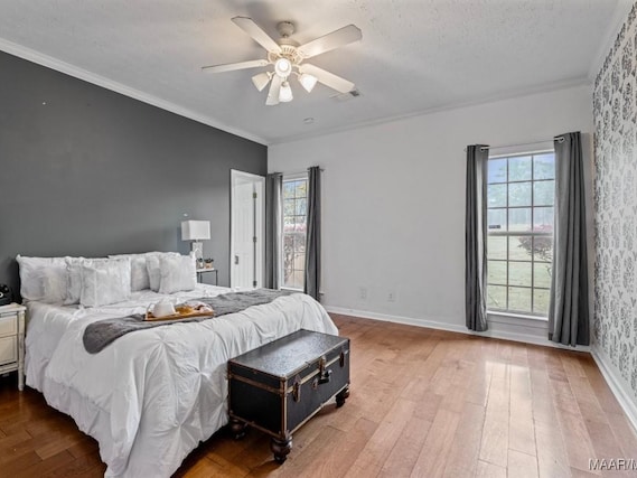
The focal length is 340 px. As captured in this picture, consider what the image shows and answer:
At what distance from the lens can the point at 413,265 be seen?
450 centimetres

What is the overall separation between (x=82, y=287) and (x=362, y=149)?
12.3 ft

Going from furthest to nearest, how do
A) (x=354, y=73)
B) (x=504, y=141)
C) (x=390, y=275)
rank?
(x=390, y=275) → (x=504, y=141) → (x=354, y=73)

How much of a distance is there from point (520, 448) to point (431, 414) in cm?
51

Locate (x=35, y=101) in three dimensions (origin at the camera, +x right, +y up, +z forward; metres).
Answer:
(-2.52, 1.22, 2.89)

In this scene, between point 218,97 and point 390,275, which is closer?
point 218,97

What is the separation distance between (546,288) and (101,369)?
13.9ft

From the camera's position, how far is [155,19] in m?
2.42

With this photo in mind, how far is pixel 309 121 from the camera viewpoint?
15.5 feet

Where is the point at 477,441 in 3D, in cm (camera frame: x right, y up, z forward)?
(93, -119, 204)

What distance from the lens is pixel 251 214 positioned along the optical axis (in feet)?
18.4

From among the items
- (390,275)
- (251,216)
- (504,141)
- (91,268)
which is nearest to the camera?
(91,268)

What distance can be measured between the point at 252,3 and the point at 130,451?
2.74 metres

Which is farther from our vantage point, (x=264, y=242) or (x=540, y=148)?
(x=264, y=242)

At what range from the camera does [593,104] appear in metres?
3.49

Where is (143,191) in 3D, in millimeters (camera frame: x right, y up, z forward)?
(-2014, 541, 3799)

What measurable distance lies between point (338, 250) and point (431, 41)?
2.96m

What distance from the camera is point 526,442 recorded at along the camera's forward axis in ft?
6.67

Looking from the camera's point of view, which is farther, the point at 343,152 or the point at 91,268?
the point at 343,152

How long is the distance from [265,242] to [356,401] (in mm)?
3578

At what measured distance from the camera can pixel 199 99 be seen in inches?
152

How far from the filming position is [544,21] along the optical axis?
2.59m

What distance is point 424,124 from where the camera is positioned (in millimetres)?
4405
